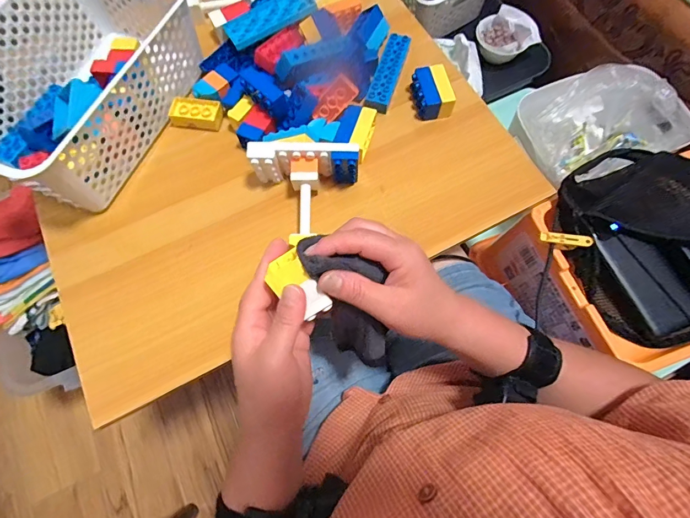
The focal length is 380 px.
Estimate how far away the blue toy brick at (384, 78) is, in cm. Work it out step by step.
Edge pixels: (402, 35), (374, 109)
Real span ≈ 11.3 cm
Span in the image = √((402 - 374)² + (109 - 35)²) = 79 px
Distance from the camera = focal length × real span / span in the image = 380 × 11.3 / 79 = 54.4 cm
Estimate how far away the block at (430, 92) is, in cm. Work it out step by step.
Edge pixels: (427, 66), (437, 118)
Real span ≈ 7.3 cm
Span in the image = √((437 - 427)² + (118 - 66)²) = 53 px
Distance from the camera = focal length × real span / span in the image = 380 × 7.3 / 53 = 52.3 cm
